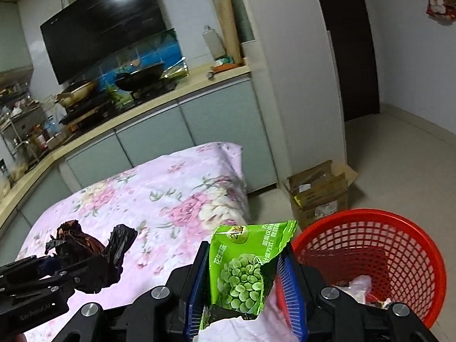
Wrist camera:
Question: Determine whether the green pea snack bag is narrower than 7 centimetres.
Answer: Yes

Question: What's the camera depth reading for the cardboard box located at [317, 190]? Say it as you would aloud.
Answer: One hundred four centimetres

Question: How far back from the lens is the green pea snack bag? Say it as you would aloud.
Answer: Eleven centimetres

